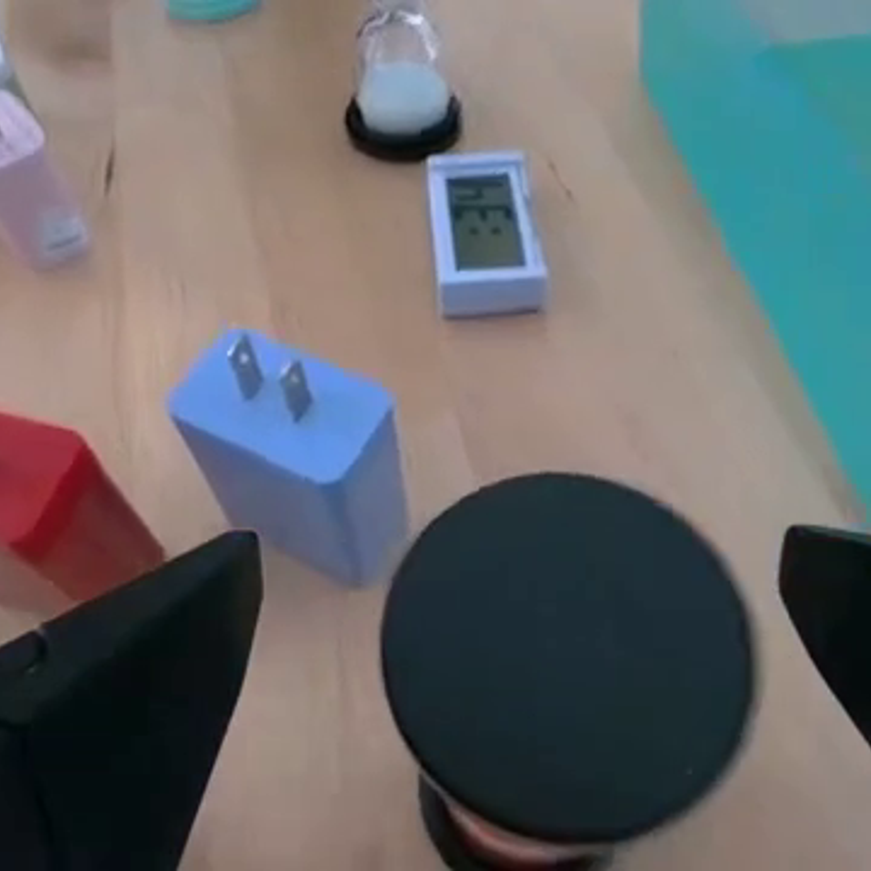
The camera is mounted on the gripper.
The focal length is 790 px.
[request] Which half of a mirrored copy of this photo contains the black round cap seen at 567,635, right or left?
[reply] Left.
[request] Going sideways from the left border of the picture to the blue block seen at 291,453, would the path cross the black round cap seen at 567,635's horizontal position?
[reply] No.
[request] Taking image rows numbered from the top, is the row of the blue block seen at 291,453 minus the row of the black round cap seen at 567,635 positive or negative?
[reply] Negative.
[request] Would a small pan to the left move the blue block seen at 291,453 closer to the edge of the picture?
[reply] No.
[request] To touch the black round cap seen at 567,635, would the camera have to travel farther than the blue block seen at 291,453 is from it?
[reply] No.
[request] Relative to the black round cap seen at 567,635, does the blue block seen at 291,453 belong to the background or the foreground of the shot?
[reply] The background.
